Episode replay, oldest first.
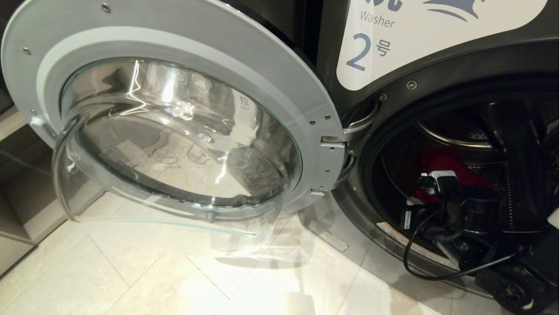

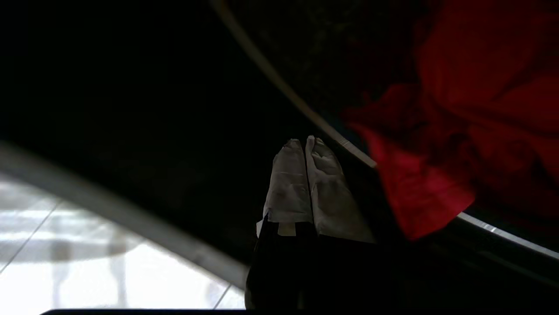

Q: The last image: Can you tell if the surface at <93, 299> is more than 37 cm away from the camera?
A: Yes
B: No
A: A
